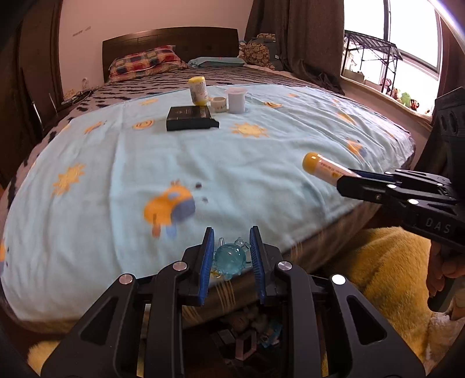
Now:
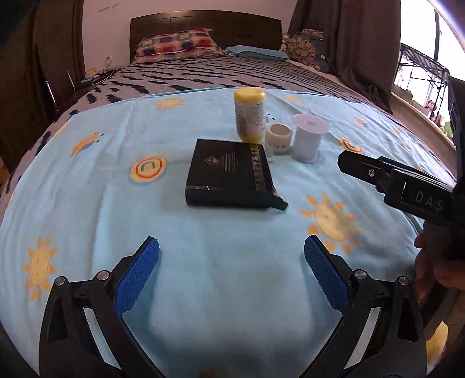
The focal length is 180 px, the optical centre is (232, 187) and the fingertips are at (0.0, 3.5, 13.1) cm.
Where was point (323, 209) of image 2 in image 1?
[243, 126]
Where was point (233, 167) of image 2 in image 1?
[190, 113]
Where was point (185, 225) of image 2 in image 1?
[166, 136]
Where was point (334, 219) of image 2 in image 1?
[250, 129]
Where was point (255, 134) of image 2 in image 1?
[201, 99]
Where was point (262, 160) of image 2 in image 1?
[206, 109]
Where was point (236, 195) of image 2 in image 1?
[192, 121]
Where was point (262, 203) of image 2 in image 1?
[206, 124]
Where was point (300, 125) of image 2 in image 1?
[229, 92]
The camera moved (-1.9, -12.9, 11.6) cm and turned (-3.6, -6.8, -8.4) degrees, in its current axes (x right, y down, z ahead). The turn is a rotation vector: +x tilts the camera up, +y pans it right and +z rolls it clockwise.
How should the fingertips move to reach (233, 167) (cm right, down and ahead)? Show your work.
Same point in image 1: (190, 113)
Lens distortion: too large to triangulate
Depth ≈ 15.2 cm
Right of the camera = (x - centre x) · depth / focal length = (233 - 232) · 15.2 / 180 = 0.1 cm
Down from the camera = (y - centre y) · depth / focal length = (167 - 187) · 15.2 / 180 = -1.7 cm
From the fingertips = (right, down, depth) - fingertips = (0.1, -1.7, 15.2) - (0.0, 3.5, 13.1) = (0.1, -5.2, 2.1) cm
Between the fingers? no
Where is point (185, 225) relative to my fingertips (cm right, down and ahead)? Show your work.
Same point in image 1: (166, 136)
Lens distortion: too large to triangulate
Depth ≈ 13.0 cm
Right of the camera ≈ -3.6 cm
Down from the camera ≈ 2.9 cm
From the fingertips = (right, down, depth) - fingertips = (-3.6, 2.9, 13.0) - (0.0, 3.5, 13.1) = (-3.6, -0.6, -0.1) cm
Between the fingers? maybe
